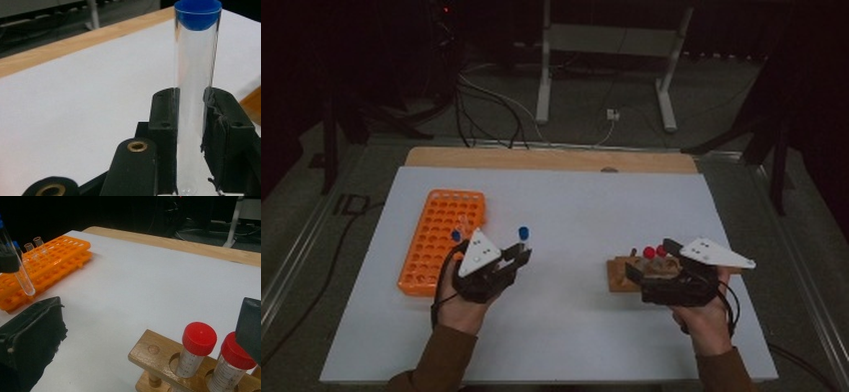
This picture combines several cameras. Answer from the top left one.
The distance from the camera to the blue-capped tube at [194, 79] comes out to 2.8 inches.
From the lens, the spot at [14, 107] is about 12.8 inches away.
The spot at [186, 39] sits 2.5 inches from the camera.
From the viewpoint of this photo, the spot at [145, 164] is 2.5 inches away.
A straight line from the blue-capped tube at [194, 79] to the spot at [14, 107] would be 11.9 inches long.
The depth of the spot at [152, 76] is 14.2 inches.
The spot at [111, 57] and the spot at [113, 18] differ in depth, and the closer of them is the spot at [111, 57].
